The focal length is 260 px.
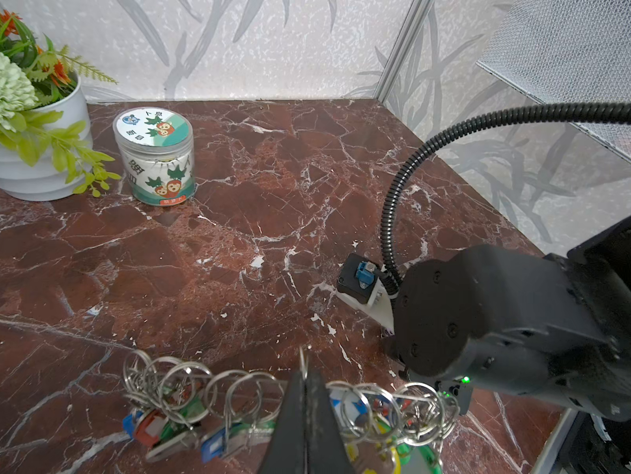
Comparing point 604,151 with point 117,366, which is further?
point 604,151

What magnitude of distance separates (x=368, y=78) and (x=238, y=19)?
41.7 cm

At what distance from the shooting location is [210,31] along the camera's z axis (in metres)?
0.494

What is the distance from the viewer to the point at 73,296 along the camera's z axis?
260mm

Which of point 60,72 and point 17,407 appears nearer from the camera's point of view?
point 17,407

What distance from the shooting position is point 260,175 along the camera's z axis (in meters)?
0.448

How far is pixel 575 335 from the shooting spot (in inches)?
4.48

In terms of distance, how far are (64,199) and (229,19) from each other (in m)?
0.414

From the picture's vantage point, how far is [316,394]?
81 millimetres

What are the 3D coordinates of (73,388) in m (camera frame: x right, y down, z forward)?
(-0.206, 0.121, 0.219)

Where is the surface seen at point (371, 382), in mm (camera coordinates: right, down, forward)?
(62, 152, 301)

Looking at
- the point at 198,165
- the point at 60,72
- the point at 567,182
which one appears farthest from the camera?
the point at 567,182

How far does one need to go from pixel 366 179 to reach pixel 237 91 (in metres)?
0.350

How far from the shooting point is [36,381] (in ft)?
0.705

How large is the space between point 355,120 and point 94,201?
0.568 m

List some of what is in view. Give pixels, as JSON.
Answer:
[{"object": "keyring", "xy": [183, 388]}]

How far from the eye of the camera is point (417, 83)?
0.758 metres

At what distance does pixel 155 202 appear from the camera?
343 mm
